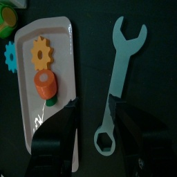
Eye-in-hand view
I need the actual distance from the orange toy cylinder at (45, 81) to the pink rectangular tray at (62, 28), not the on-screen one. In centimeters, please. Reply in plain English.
~7.1 centimetres
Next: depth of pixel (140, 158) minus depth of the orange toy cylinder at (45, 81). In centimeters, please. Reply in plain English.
-10.5 centimetres.
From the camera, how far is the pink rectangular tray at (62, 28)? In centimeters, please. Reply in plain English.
It's about 17.0 centimetres away.
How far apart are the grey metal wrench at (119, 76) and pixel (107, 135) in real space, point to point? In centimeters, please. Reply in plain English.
Roughly 7.0 centimetres in a straight line.
